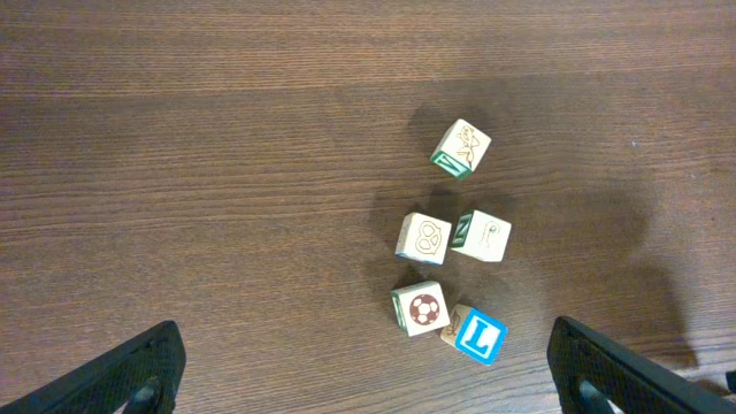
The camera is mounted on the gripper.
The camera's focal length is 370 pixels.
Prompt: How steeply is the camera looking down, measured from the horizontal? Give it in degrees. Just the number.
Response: 78

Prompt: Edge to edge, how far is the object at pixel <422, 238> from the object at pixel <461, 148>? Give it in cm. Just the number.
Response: 4

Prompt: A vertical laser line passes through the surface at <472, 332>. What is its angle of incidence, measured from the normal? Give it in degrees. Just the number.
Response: 2

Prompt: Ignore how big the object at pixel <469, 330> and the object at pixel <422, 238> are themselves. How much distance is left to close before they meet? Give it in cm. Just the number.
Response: 4

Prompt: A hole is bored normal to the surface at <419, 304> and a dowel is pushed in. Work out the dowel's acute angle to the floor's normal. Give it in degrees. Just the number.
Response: 2

